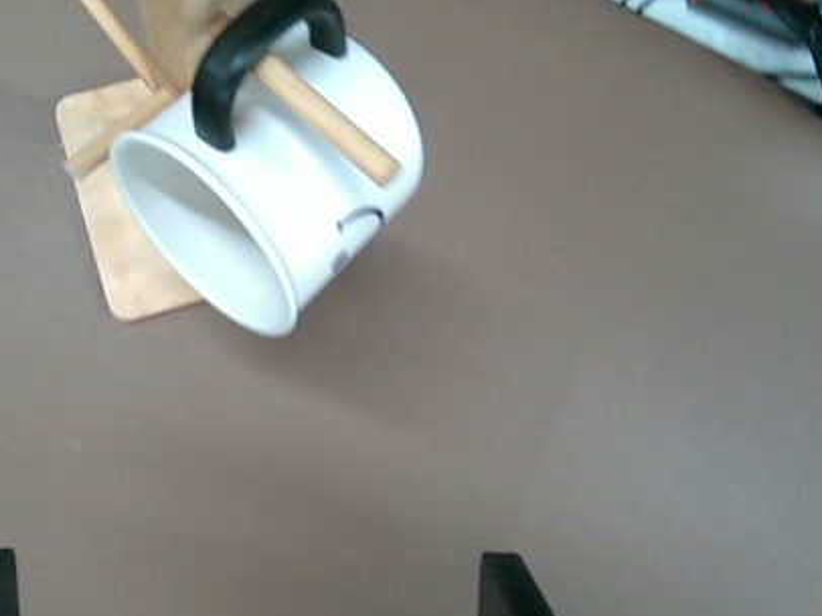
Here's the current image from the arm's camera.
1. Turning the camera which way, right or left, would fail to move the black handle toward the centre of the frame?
Right
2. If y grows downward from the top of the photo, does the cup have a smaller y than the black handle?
No
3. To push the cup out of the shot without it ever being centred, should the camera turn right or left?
Right
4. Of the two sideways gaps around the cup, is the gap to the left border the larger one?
No
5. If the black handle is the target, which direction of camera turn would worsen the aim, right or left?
Right
